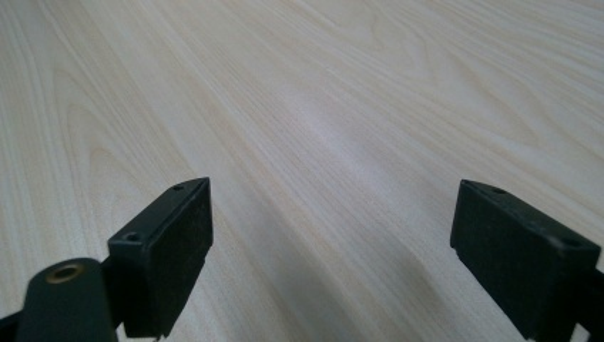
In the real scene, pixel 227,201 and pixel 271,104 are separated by 5.9 cm, point to point.
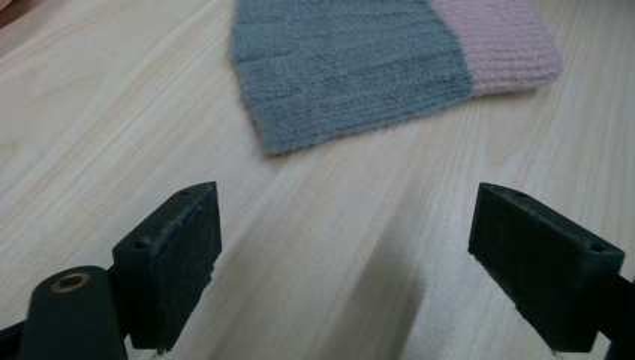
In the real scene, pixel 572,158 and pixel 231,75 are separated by 16.2 cm, point to point.
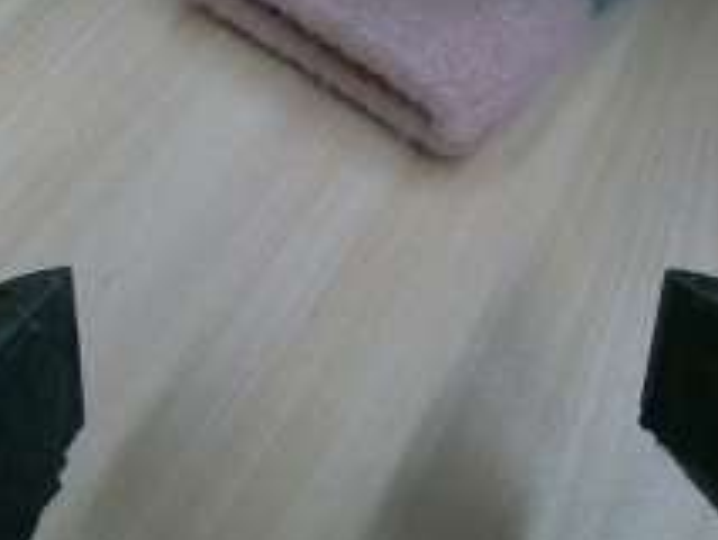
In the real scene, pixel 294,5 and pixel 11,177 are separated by 6.4 cm, point to point.
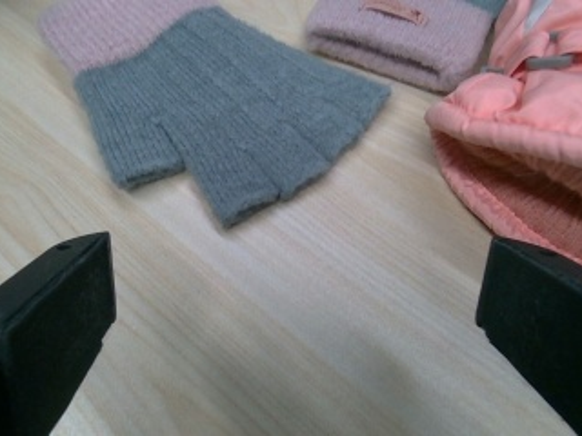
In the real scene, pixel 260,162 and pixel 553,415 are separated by 12.4 cm, point to point.
